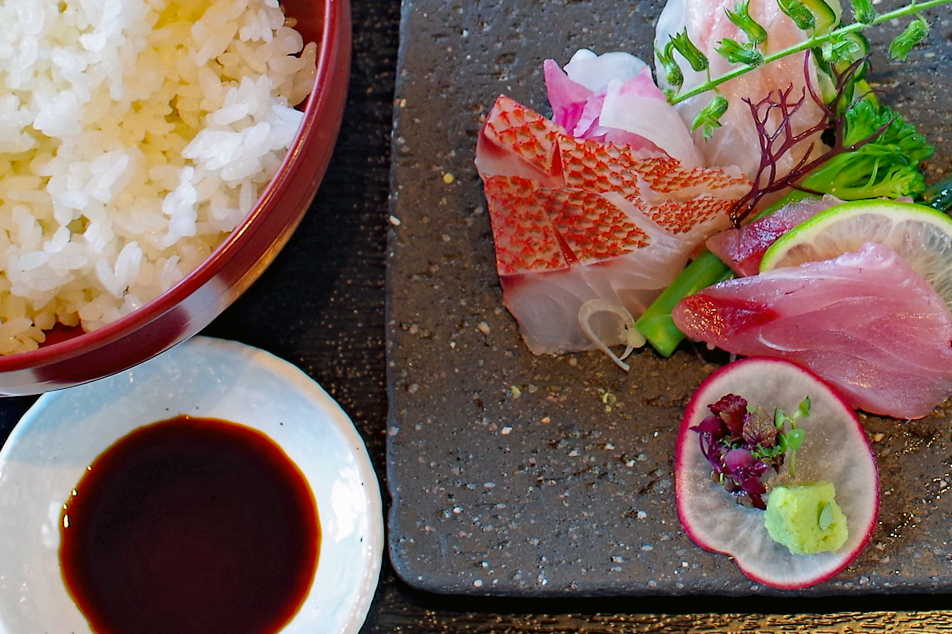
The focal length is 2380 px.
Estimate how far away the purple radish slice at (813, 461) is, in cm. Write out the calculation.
Edges: (777, 359), (777, 588)
Real span ≈ 5.2 cm
Apparent span = 588 − 359 = 229 px
Distance = focal length × real span / apparent span = 2380 × 5.2 / 229 = 54.0 cm
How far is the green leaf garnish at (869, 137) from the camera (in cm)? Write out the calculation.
Edges: (798, 182), (925, 182)
Real span ≈ 2.9 cm
Apparent span = 925 − 798 = 127 px
Distance = focal length × real span / apparent span = 2380 × 2.9 / 127 = 54.3 cm
